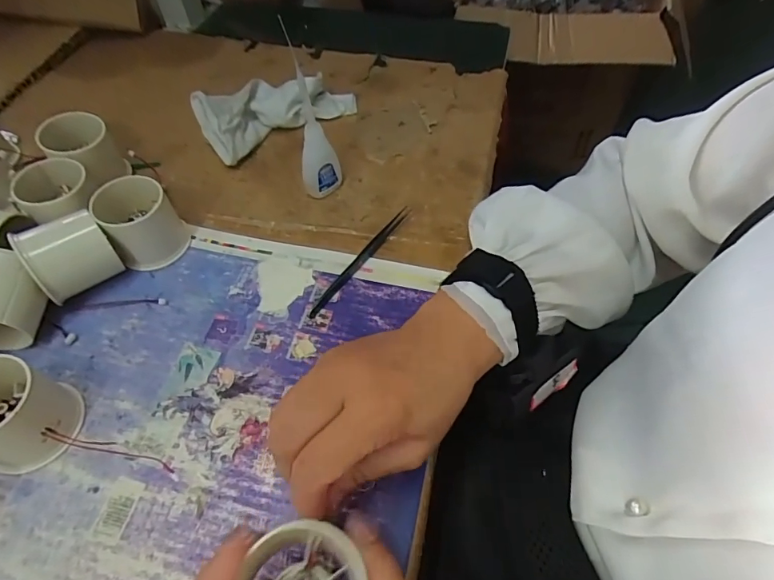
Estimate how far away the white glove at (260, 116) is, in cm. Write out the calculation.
Opposite edges: (215, 153), (353, 94)
Real span across the line of sight ≈ 14.9 cm
Span in the image = sqrt((353 - 215)^2 + (153 - 94)^2) = 150 px
Focal length ≈ 450 px
Distance = focal length * real span / span in the image = 450 * 14.9 / 150 = 44.7 cm
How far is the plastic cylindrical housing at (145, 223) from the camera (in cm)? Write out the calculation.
Opposite edges: (113, 180), (170, 264)
Real span across the line of sight ≈ 7.8 cm
Span in the image = sqrt((170 - 113)^2 + (264 - 180)^2) = 102 px
Distance = focal length * real span / span in the image = 450 * 7.8 / 102 = 34.4 cm
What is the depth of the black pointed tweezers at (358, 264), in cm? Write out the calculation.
Opposite edges: (407, 209), (308, 316)
Real span across the line of sight ≈ 11.5 cm
Span in the image = sqrt((407 - 308)^2 + (316 - 209)^2) = 146 px
Distance = focal length * real span / span in the image = 450 * 11.5 / 146 = 35.4 cm
